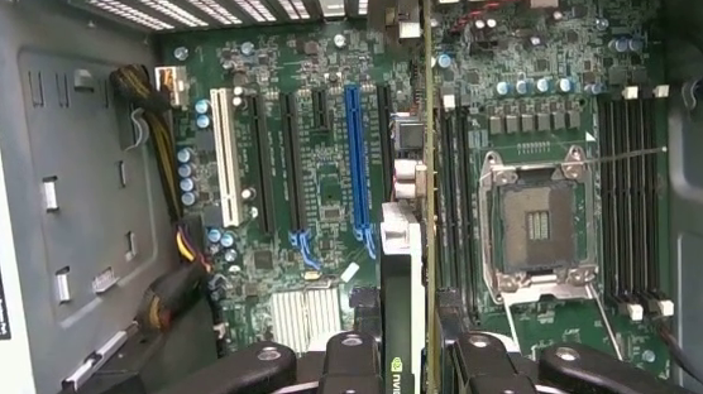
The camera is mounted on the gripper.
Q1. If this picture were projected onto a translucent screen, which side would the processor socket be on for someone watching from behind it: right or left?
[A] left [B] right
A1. [A] left

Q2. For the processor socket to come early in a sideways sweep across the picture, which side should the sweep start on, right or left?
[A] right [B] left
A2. [A] right

